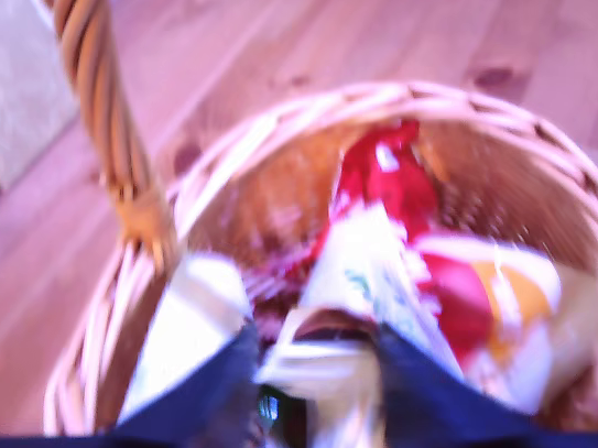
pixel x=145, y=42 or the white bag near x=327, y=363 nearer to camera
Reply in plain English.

That would be the white bag near x=327, y=363.

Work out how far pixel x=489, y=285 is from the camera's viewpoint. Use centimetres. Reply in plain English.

18.1 centimeters.

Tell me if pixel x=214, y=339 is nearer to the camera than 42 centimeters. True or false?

true

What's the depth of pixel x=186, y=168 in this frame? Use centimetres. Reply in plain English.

37.1 centimeters.

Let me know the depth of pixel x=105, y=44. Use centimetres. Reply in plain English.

About 11.9 centimeters from the camera.

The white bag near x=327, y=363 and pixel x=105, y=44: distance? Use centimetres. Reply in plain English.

Around 10.7 centimeters.

